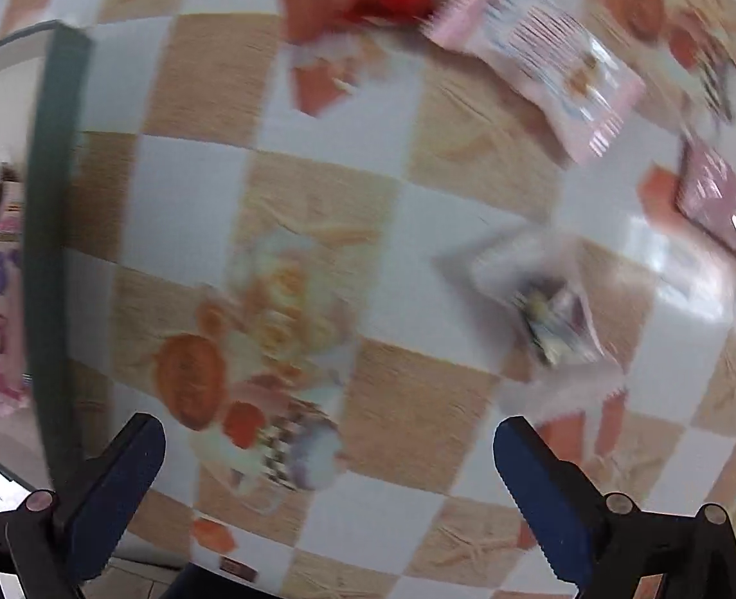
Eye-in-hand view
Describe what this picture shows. A two-fingered gripper is held over a checkered, food-patterned surface with several small wrapped items on it and part of a green-edged container at the left.
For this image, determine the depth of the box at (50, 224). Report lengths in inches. Around 5.2 inches
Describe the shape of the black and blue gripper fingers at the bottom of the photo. They are elongated and flat-faced with rounded tips.
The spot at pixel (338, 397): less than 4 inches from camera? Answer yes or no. No
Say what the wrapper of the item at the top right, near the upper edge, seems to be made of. Thin, shiny plastic film
